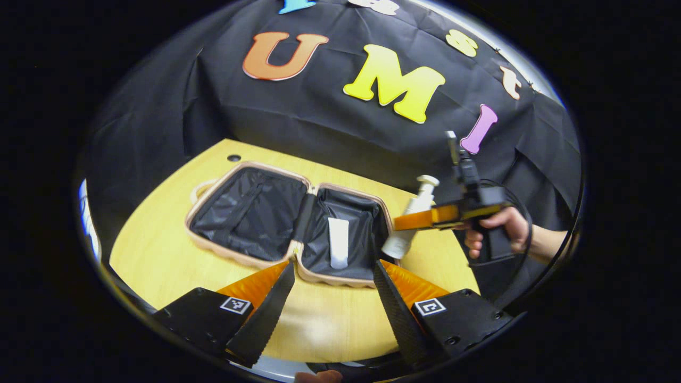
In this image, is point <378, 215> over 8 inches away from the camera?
Yes.
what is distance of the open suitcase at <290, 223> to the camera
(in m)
Approximately 0.33 metres.
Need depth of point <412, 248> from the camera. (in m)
Approximately 0.47 metres.
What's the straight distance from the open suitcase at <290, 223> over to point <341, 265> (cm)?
Approximately 14 centimetres.
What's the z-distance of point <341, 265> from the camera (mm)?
Approximately 318 millimetres.
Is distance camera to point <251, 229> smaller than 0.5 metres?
Yes.
